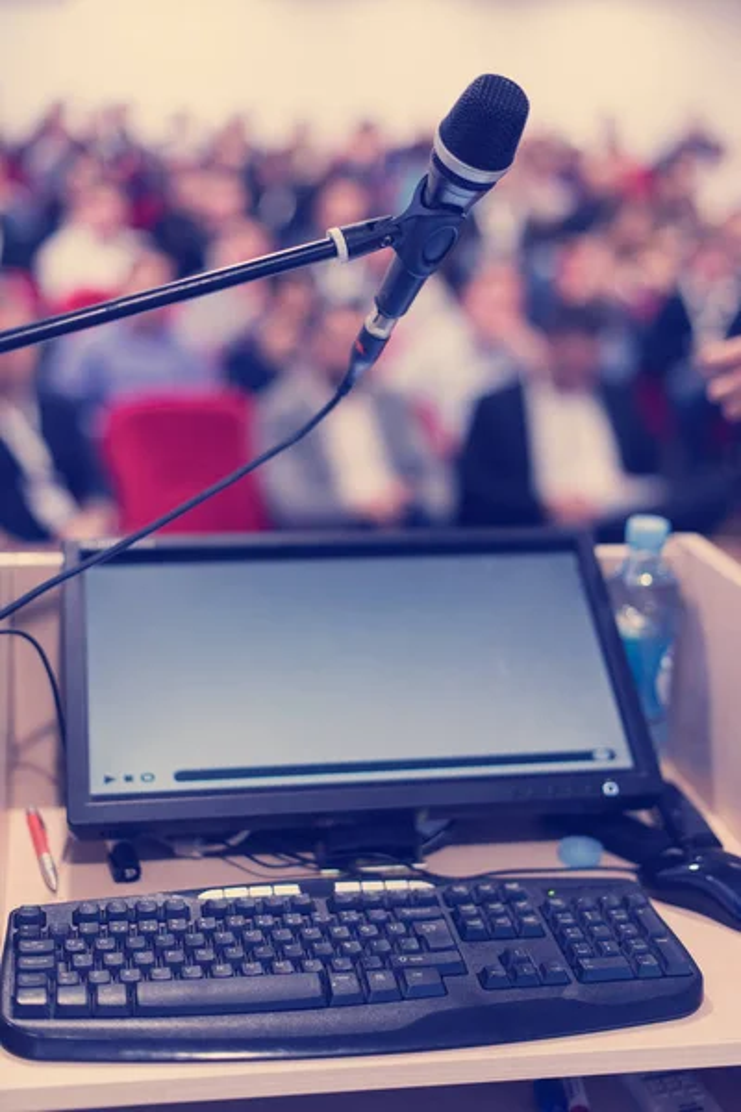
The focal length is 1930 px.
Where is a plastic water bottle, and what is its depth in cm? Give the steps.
Position in the image: (649, 616)
Endpoints: (641, 514), (658, 751)
Apparent size = sqrt((658 - 641)^2 + (751 - 514)^2) = 238 px
True size ≈ 19.6 cm
Depth = focal length * true size / apparent size = 1930 * 19.6 / 238 = 158.9 cm
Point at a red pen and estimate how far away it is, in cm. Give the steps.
Position in the image: (41, 847)
Endpoints: (30, 807), (54, 890)
Apparent size = sqrt((54 - 30)^2 + (890 - 807)^2) = 86 px
True size ≈ 6.4 cm
Depth = focal length * true size / apparent size = 1930 * 6.4 / 86 = 143.6 cm
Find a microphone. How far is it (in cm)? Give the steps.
Position in the image: (445, 201)
Endpoints: (352, 379), (508, 82)
Apparent size = sqrt((508 - 352)^2 + (379 - 82)^2) = 335 px
True size ≈ 20.0 cm
Depth = focal length * true size / apparent size = 1930 * 20.0 / 335 = 115.2 cm
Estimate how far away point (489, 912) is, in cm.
131.0
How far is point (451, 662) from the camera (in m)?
1.482
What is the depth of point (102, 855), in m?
1.420
